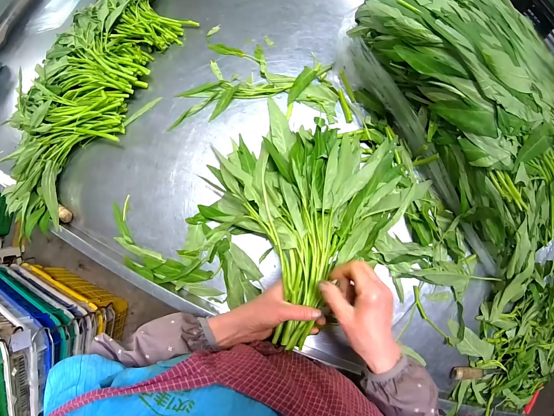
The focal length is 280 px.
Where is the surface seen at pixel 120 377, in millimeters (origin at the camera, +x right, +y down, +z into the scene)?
(-137, 153, 191)

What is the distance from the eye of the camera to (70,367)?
208mm

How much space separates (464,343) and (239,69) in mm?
684

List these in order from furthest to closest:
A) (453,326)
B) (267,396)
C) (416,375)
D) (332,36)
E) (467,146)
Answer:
(332,36)
(453,326)
(467,146)
(416,375)
(267,396)

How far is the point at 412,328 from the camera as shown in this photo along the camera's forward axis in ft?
1.427

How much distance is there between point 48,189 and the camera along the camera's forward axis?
427 millimetres

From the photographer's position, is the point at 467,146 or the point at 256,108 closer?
the point at 467,146

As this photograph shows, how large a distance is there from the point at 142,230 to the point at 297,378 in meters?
0.365

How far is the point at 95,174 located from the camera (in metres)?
0.485

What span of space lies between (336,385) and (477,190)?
1.124ft

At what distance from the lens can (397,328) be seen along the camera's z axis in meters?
0.427

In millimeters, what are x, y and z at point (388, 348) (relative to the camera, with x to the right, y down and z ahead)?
(133, 154, 275)

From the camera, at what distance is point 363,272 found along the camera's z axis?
30.0cm

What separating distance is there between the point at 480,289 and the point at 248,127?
0.547 metres

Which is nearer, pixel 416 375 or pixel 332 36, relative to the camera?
pixel 416 375

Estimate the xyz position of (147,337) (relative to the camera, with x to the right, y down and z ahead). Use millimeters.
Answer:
(-149, 152, 280)

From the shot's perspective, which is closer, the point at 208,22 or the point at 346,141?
the point at 346,141

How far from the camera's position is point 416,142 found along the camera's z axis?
1.453 ft

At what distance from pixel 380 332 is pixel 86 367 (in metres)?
0.323

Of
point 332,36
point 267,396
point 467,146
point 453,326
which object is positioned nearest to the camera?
point 267,396

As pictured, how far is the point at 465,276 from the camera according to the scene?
0.432 metres

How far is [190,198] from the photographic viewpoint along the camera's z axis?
464 millimetres

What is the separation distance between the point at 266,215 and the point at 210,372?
21.8 cm
